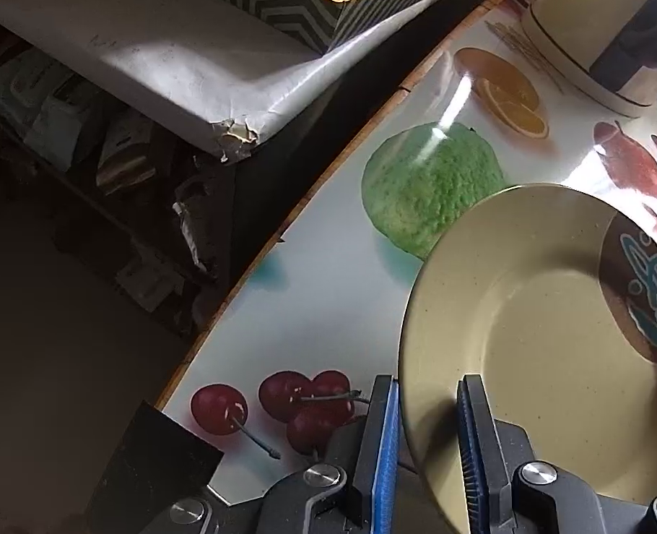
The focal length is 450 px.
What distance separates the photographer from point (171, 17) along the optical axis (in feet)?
0.724

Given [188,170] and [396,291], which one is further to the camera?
[188,170]

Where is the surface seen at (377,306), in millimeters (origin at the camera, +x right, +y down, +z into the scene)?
(18, 15, 168)

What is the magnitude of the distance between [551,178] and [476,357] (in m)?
0.147

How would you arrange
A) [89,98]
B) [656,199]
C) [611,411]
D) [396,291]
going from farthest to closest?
[89,98], [656,199], [396,291], [611,411]

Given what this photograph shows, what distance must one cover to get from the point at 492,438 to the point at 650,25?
0.954ft

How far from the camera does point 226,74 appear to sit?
0.680ft

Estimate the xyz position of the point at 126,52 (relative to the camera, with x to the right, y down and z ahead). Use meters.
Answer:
(-0.114, -0.112, 0.202)

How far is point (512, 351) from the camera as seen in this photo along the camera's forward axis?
0.439ft

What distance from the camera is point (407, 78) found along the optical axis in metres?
0.235

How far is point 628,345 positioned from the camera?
14.2 cm

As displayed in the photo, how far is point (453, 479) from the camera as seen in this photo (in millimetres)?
108

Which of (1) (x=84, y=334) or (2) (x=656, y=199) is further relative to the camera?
(1) (x=84, y=334)

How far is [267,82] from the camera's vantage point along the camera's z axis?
0.211 meters

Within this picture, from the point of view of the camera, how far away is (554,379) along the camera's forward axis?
13.3 cm

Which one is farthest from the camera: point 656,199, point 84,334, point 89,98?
point 84,334

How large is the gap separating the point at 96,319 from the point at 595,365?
821mm

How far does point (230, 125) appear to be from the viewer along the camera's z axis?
193mm

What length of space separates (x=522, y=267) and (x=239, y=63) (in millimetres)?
172

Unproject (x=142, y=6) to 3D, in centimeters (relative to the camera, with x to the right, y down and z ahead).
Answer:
(-12.3, -15.6, 22.2)

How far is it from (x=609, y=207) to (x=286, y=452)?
155mm

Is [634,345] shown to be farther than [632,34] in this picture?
No

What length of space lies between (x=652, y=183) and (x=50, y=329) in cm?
91.7
